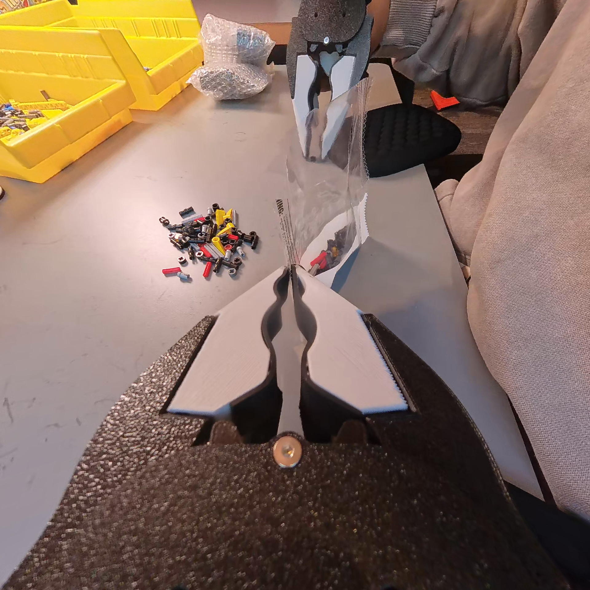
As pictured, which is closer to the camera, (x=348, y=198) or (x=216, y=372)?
(x=216, y=372)

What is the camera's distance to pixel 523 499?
124mm

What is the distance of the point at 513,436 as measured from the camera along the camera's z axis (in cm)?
15.2

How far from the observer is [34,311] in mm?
214

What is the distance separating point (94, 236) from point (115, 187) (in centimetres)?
8.9

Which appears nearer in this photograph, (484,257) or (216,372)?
(216,372)

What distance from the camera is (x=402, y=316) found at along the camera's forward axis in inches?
7.90

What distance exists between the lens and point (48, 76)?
39.7 cm

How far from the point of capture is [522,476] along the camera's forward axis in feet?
0.465

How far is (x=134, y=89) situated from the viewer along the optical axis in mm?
405

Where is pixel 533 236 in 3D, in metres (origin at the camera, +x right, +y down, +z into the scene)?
(0.156, -0.038, 0.162)

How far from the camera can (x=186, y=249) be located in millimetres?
250

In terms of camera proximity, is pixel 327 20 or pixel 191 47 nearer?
pixel 327 20

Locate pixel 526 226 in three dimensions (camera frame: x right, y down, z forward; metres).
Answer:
(0.155, -0.046, 0.166)

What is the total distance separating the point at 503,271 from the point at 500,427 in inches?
4.01

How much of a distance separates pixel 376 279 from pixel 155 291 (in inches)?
7.85

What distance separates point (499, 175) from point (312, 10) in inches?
10.29

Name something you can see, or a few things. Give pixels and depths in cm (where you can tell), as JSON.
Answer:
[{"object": "clear plastic bag", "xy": [325, 198]}, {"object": "grey desk", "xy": [96, 319], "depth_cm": 20.8}]
